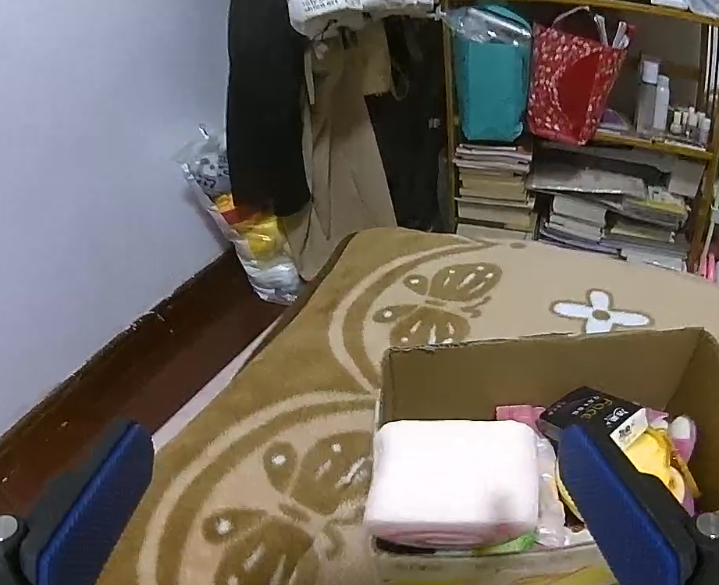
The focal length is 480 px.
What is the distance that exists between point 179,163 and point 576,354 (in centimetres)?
102.9

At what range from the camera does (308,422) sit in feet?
1.39

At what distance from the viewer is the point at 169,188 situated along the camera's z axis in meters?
1.13

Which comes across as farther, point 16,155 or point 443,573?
point 16,155

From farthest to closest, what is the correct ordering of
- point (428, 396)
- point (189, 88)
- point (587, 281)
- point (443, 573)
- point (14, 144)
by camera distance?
point (189, 88)
point (14, 144)
point (587, 281)
point (428, 396)
point (443, 573)

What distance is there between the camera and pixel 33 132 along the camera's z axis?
0.78 m

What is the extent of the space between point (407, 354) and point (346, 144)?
920mm

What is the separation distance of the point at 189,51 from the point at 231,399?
0.98 meters

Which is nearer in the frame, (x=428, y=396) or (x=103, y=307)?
(x=428, y=396)

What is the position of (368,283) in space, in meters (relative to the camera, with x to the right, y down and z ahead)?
(0.011, -0.011, 0.607)

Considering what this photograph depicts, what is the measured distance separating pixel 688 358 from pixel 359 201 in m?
0.99

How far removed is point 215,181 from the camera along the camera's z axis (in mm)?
1105

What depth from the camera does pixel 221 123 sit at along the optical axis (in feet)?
3.97

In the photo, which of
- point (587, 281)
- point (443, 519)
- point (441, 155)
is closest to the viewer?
point (443, 519)

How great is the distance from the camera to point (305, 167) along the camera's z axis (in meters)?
1.13

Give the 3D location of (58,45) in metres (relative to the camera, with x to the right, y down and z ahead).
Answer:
(-0.628, -0.512, 0.764)

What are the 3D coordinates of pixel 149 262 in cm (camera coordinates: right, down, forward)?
(-53.6, -7.6, 114.9)

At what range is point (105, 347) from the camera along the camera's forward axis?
1.08 m

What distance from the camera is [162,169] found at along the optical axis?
1102 millimetres

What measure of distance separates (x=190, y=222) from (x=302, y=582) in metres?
1.10

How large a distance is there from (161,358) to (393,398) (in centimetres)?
103.8

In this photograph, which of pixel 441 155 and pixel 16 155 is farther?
pixel 441 155

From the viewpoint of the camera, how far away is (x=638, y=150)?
100.7cm
